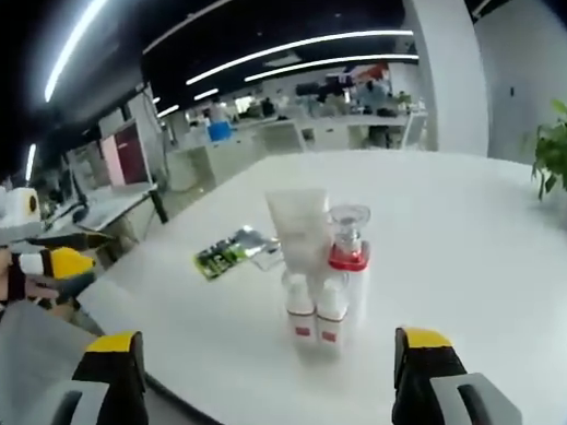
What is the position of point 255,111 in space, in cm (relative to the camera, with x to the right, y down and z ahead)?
(-61.3, -230.3, 491.5)

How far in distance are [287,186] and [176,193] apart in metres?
3.50

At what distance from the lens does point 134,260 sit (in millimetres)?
534

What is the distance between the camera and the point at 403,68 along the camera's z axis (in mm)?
3748

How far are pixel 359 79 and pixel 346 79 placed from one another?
0.925 feet

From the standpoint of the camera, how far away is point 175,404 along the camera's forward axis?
0.19 metres

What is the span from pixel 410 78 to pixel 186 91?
496.0 cm

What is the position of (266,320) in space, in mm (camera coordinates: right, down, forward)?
(-24, 155, 306)

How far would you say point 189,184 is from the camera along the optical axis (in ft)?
12.19

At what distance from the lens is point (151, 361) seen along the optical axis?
0.821 feet

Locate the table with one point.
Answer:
(469, 296)

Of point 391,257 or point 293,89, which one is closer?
point 391,257

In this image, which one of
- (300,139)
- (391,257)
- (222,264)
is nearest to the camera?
(391,257)

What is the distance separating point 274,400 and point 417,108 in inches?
213.61

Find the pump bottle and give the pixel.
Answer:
(349,255)

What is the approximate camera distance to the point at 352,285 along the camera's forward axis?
206mm

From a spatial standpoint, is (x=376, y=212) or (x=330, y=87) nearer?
(x=376, y=212)

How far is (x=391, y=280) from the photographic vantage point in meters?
0.33

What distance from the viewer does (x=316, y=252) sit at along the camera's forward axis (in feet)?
0.76
